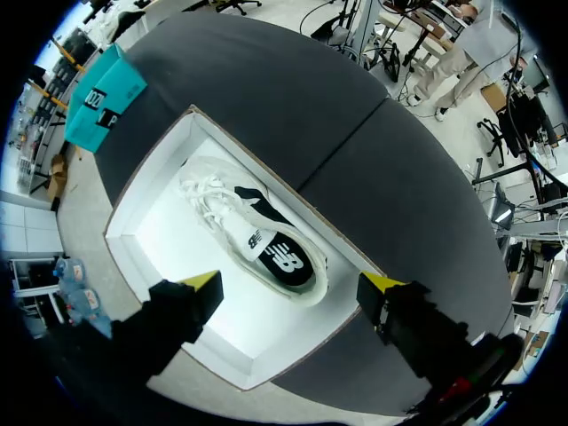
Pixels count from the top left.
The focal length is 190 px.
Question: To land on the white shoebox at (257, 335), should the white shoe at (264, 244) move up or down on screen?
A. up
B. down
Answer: B.

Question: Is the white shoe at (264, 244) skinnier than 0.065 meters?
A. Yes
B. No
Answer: B.

